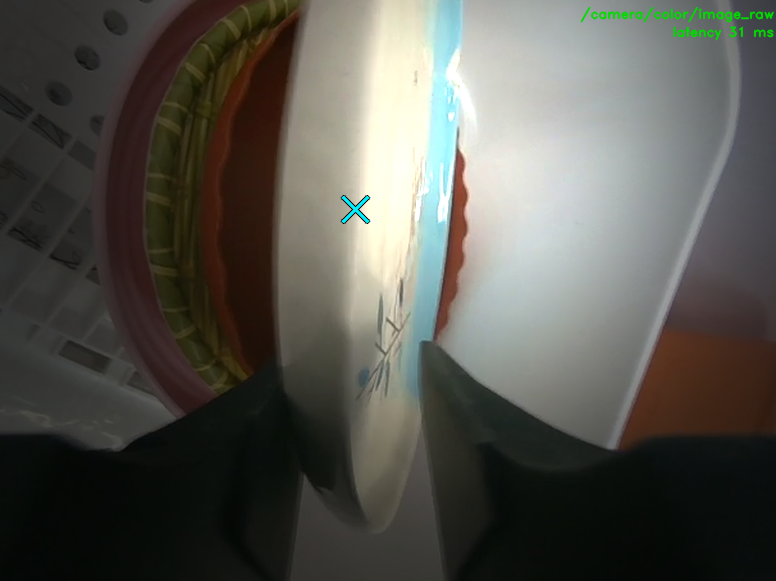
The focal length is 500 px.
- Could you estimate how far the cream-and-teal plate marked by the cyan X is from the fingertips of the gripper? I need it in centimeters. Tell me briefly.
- 6.8cm from the fingertips.
